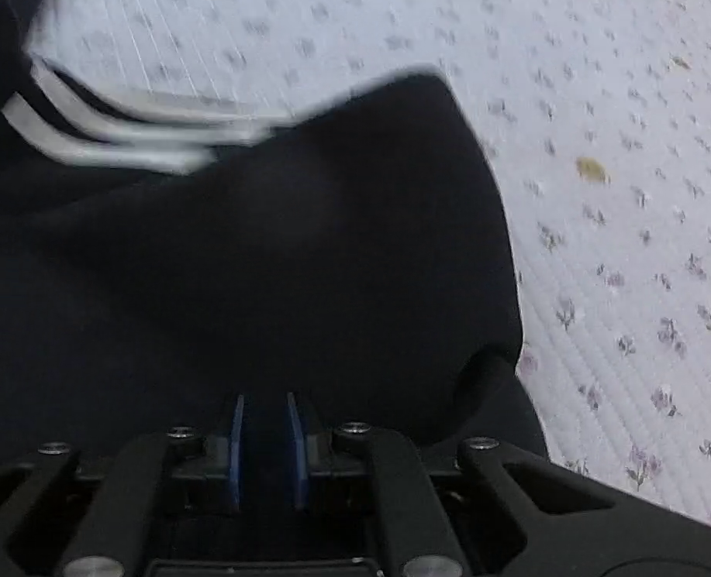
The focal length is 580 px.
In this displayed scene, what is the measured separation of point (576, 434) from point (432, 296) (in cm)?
10.6

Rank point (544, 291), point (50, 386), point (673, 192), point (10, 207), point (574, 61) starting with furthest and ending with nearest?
point (574, 61) → point (673, 192) → point (544, 291) → point (10, 207) → point (50, 386)

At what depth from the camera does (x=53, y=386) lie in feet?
0.441

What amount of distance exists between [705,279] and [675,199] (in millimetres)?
60

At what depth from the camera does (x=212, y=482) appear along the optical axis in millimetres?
86

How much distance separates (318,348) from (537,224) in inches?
6.57

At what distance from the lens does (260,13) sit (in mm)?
330

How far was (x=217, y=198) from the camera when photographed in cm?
15.5

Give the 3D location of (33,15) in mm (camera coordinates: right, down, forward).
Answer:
(-189, -166, 281)

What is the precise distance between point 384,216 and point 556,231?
147 mm

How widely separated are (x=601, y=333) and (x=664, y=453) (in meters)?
0.062

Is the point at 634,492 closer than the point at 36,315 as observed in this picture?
No

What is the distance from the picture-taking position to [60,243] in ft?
0.484

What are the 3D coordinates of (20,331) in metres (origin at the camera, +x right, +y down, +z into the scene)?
(-0.090, 0.012, 0.137)

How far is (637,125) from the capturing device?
0.359 m

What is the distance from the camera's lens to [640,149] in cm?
34.0

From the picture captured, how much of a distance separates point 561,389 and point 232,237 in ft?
0.490

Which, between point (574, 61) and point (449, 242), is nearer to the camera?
point (449, 242)

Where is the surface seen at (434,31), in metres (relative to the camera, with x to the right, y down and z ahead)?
(0.057, -0.171, 0.360)

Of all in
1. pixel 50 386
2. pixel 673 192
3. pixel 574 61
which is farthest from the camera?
pixel 574 61

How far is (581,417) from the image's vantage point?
0.221 meters

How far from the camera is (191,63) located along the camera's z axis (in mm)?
286

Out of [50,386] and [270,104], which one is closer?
[50,386]
